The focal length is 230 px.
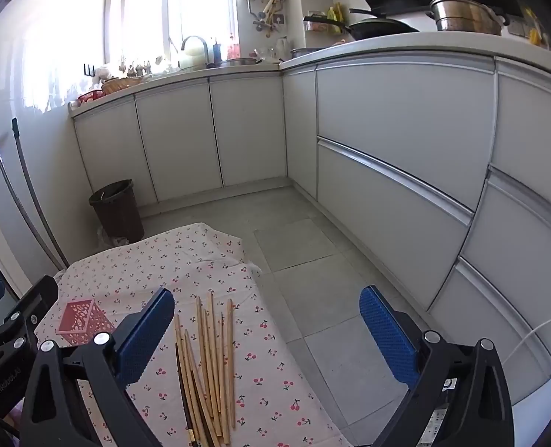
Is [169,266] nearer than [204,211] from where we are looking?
Yes

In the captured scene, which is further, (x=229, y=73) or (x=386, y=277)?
(x=229, y=73)

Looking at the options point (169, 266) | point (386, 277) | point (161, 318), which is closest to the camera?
point (161, 318)

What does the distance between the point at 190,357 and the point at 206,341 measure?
0.04 m

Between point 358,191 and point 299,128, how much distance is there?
20.17 inches

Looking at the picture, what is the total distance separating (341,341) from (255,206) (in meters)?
0.89

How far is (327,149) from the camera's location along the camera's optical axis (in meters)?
0.88

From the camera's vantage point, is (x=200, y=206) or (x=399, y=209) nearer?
(x=399, y=209)

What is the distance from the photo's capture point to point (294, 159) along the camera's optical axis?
124.8 cm

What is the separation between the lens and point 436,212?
0.45 meters

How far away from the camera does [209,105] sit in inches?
41.20

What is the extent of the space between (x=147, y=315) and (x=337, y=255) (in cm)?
87.5

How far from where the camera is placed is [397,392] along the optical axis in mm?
406

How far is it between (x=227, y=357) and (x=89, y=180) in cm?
129.3

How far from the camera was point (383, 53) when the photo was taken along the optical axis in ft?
1.43

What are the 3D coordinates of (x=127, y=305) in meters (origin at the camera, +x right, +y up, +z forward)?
(-0.313, -0.174, 0.389)

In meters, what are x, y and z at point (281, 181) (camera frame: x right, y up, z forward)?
(0.037, 0.263, 1.424)

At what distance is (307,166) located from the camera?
1111 millimetres

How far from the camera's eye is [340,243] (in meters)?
0.96

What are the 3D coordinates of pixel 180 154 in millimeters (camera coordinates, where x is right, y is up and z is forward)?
(-511, 376, 1127)

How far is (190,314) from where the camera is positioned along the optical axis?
38.3 cm

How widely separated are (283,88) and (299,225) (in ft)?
2.50

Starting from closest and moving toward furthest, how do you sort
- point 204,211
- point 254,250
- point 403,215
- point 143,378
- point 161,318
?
point 161,318, point 143,378, point 403,215, point 254,250, point 204,211
